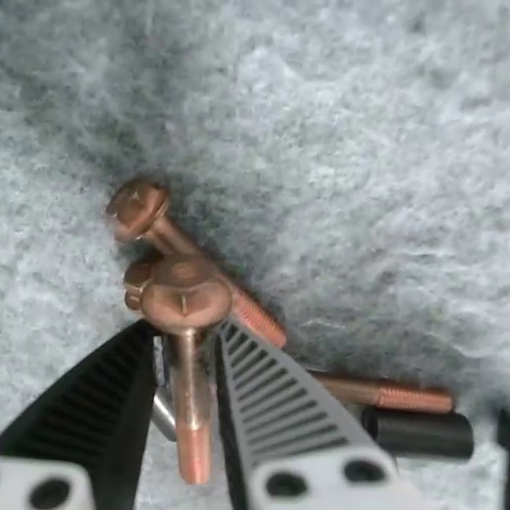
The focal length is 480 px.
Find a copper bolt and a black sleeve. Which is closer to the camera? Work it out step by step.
Copper bolt: pixel (189, 374), depth ≈ 12.1 cm
Black sleeve: pixel (420, 434), depth ≈ 17.2 cm
Compare the depths: 12.1 < 17.2
Closer: copper bolt
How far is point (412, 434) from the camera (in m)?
0.172
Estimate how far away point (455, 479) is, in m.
0.196
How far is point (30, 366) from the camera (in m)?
0.185
